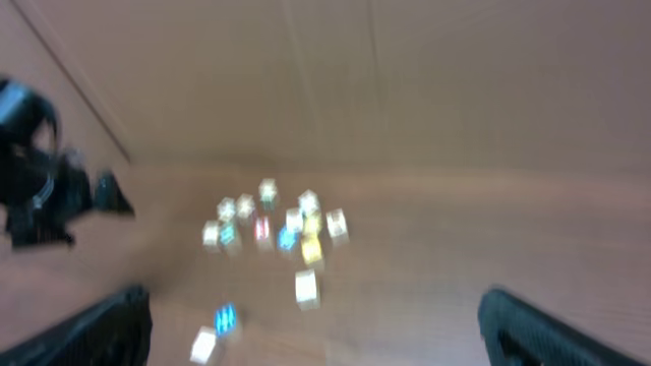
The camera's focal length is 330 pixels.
Input: fingertips to the whitish wooden cube @ (x=308, y=300), forward component along the approach axis only? Measure in cm. Round it. Leave out the unit.
Output: 31
Input: Tell me which way, left or right, the TCP should go for the whitish wooden cube @ (x=308, y=300).
Output: left
